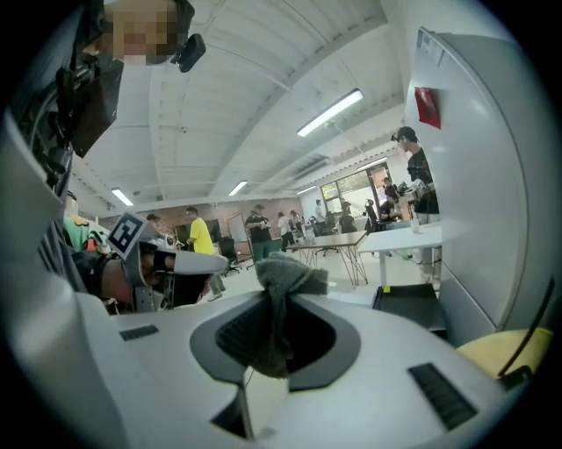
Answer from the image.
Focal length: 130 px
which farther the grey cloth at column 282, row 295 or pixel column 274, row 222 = pixel column 274, row 222
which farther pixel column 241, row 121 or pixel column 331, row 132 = pixel column 331, row 132
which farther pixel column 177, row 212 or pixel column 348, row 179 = pixel column 348, row 179
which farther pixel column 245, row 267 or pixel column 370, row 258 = pixel column 245, row 267
